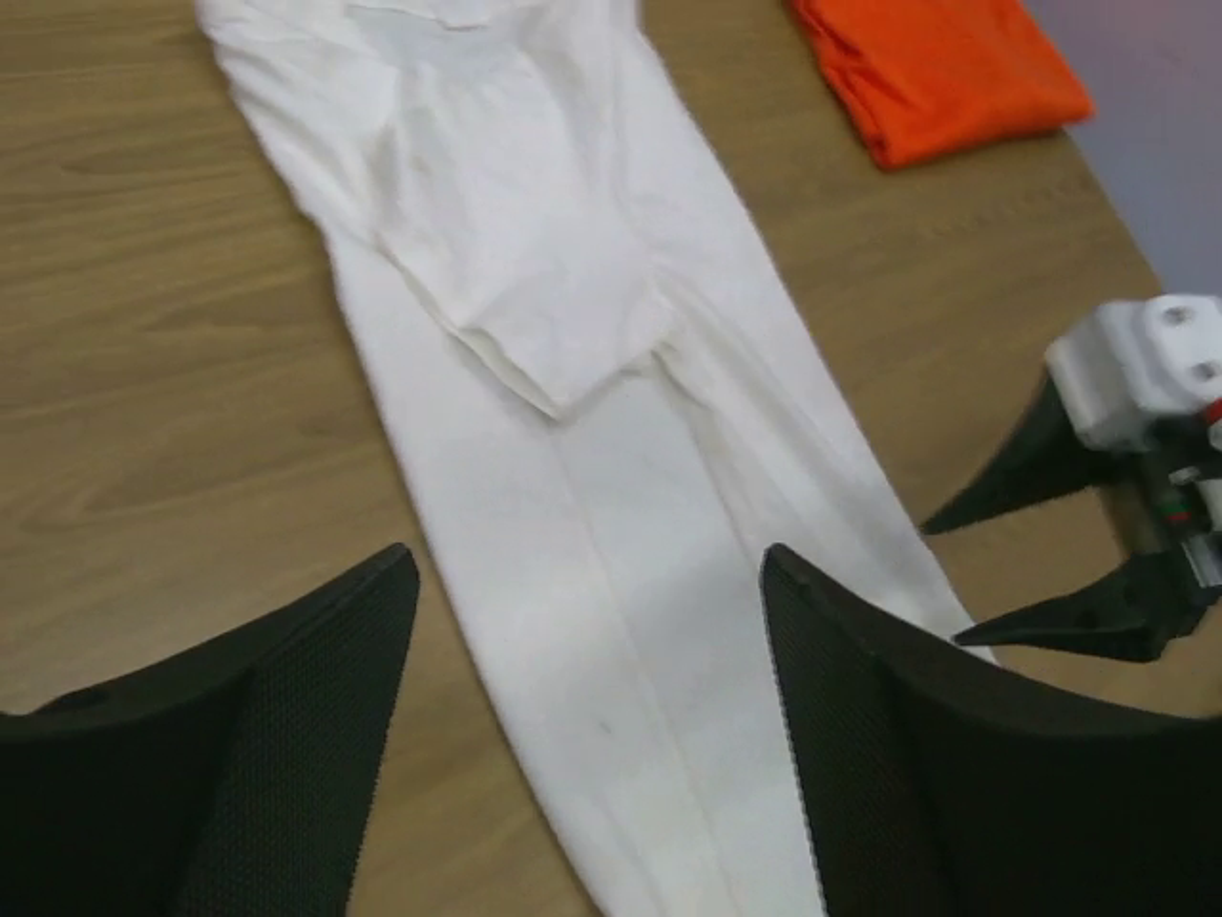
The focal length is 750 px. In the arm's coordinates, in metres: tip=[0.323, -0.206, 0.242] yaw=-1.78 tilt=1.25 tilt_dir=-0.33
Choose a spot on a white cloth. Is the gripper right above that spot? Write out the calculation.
White cloth: at (613, 409)
Spot straight below the gripper: (445, 668)
Error right in the picture ≈ 0.081 m
Error up in the picture ≈ 0.141 m
Picture right, in the arm's axes = (cos(yaw), sin(yaw)) = (cos(-1.78), sin(-1.78)) = (-0.208, -0.978)
Picture up, in the arm's axes = (-sin(yaw), cos(yaw)) = (0.978, -0.208)
Move = error right × picture right + error up × picture up = 0.081 × (-0.208, -0.978) + 0.141 × (0.978, -0.208) = (0.121, -0.109) m
Goal = tip + move = (0.323, -0.206) + (0.121, -0.109) = (0.444, -0.315) m
Distance to move = √(0.121² + (-0.109)²) = 0.163 m
Lined up (within 0.02 m)? 0.163 ≥ 0.02, so no
